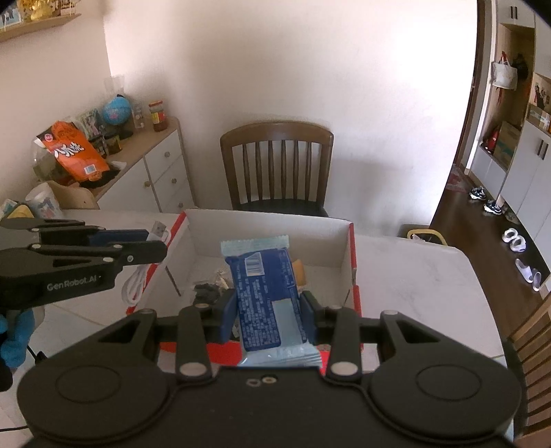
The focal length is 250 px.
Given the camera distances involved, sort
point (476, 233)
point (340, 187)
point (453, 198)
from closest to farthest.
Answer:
point (340, 187), point (476, 233), point (453, 198)

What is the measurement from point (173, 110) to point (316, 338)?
118.6 centimetres

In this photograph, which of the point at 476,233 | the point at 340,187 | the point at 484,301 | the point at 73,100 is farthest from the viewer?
the point at 476,233

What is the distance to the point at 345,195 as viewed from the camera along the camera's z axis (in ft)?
3.865

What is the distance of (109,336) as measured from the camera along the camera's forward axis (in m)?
0.068

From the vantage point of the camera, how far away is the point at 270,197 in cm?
117.0

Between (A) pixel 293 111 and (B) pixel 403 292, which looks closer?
(B) pixel 403 292

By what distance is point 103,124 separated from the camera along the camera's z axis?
899 mm

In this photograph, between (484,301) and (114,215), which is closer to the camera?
(484,301)

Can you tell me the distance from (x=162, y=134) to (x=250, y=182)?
1.456ft

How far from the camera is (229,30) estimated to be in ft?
2.439

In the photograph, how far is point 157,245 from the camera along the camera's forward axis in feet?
0.614

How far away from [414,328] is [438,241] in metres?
1.354

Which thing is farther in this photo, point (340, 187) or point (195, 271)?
point (340, 187)

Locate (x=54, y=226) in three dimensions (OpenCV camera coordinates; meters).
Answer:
(-0.187, -0.007, 0.163)

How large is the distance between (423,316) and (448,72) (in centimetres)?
95.9

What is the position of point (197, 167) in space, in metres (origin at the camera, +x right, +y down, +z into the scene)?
(-0.359, -0.334, 1.203)

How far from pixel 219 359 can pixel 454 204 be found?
237.2 cm

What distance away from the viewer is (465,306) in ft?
1.181

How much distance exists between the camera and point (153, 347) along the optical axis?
74 mm

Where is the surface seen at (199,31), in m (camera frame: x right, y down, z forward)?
(-0.278, -0.808, 0.748)

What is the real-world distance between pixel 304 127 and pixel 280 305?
3.061 feet

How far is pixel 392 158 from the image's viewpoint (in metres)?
1.005
